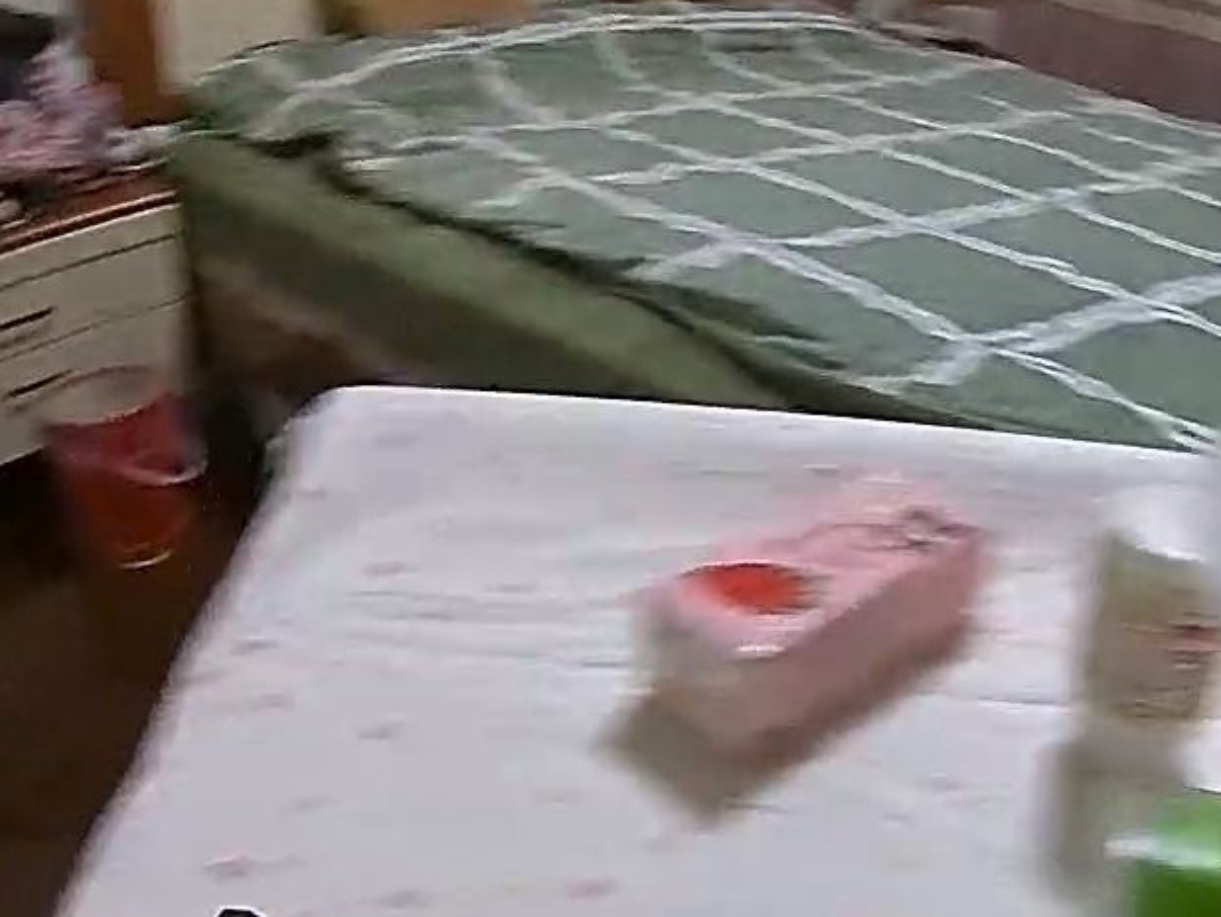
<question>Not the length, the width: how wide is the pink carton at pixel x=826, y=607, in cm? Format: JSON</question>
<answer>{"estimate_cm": 6.1}</answer>
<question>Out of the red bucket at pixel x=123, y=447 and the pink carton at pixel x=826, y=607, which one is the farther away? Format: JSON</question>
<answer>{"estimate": "red bucket"}</answer>
